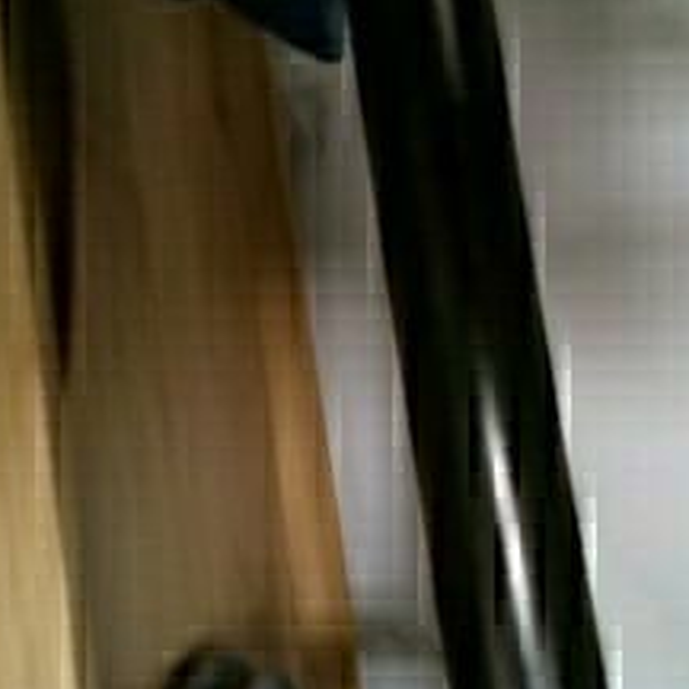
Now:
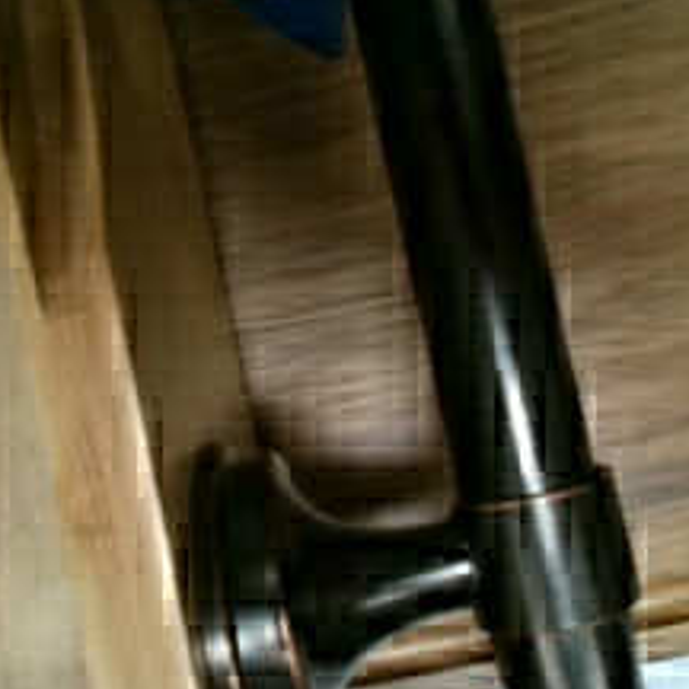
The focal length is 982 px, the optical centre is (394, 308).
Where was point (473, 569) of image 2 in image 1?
out of view
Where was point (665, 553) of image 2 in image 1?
out of view
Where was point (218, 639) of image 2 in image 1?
out of view
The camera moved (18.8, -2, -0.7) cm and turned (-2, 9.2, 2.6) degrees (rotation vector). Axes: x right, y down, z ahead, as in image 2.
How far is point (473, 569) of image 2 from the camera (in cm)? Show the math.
Same point in image 1: out of view, so can't triangulate
Estimated depth: about 15.2 cm
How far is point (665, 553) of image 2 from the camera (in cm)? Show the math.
Same point in image 1: out of view, so can't triangulate
Estimated depth: about 21.4 cm
